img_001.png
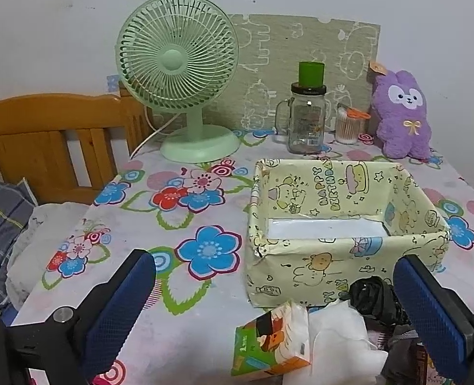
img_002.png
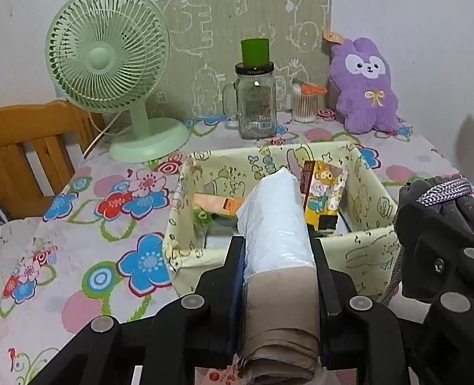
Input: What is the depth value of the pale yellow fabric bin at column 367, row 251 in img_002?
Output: Depth: 21.5 cm.
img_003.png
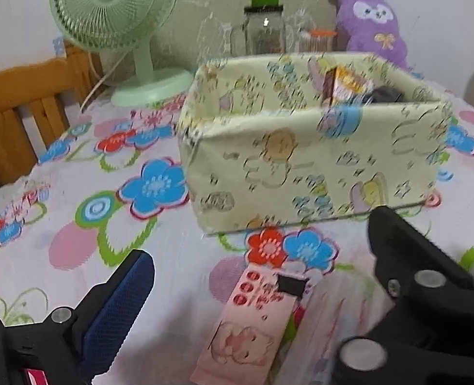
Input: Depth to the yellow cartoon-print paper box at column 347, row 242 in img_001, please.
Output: 23.3 cm from the camera.
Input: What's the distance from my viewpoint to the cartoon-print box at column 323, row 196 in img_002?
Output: Depth: 30.9 cm.
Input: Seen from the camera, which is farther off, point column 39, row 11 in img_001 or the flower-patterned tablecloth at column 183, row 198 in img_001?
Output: The farther one is point column 39, row 11 in img_001.
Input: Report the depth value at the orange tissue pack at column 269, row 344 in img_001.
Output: Around 21.2 cm.
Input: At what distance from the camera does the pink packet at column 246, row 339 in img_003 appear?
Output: It's roughly 15.6 cm from the lens.
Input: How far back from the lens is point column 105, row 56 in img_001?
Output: Point column 105, row 56 in img_001 sits about 65.2 cm away.
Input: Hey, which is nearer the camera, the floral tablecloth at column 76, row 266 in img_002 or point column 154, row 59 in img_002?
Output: Going with the floral tablecloth at column 76, row 266 in img_002.
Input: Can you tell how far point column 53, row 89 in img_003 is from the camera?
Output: 59.4 cm from the camera.
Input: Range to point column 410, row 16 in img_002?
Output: I'd estimate 52.8 cm.
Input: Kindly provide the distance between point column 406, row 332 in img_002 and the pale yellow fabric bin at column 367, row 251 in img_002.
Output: I'd say 16.3 cm.
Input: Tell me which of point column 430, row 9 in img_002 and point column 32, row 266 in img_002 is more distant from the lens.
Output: Point column 430, row 9 in img_002.
